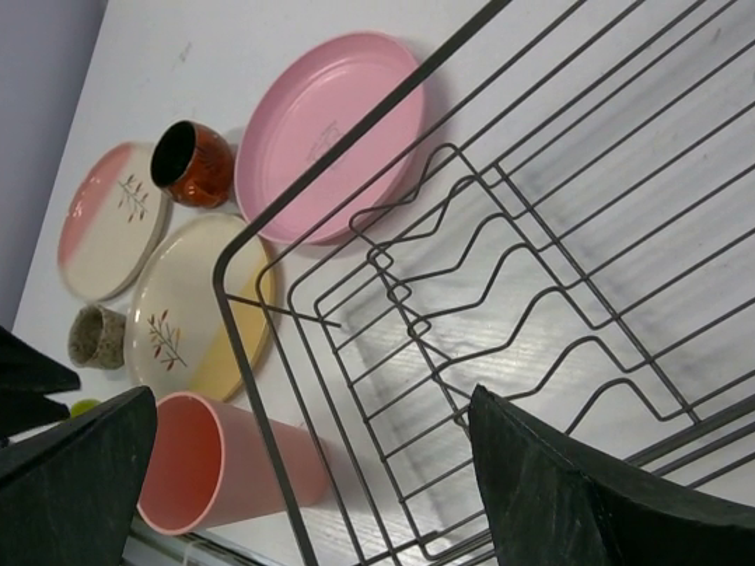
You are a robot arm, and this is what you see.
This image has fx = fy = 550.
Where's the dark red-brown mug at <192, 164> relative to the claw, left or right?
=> left
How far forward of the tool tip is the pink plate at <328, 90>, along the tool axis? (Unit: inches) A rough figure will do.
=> ~17 inches
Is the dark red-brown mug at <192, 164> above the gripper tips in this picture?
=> yes
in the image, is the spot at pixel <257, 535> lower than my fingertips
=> yes
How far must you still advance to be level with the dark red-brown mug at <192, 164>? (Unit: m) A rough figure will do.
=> ~0.38 metres
